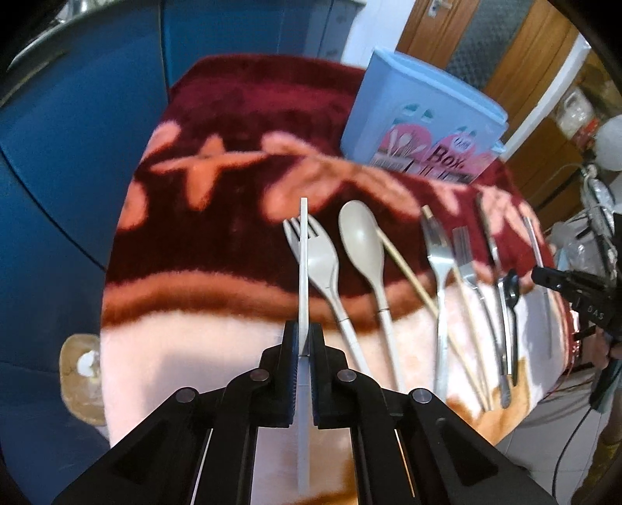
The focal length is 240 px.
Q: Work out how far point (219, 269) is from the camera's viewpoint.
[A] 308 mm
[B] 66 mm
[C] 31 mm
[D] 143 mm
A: D
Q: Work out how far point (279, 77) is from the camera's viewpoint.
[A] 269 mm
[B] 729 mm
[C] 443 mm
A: A
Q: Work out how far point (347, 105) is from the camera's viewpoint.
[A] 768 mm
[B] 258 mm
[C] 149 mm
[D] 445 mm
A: B
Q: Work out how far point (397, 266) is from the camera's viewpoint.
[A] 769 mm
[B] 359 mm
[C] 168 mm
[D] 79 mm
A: C
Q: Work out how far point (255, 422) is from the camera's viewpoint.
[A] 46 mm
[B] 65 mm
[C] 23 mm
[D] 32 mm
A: B
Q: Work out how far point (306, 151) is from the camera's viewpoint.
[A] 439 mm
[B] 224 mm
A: B
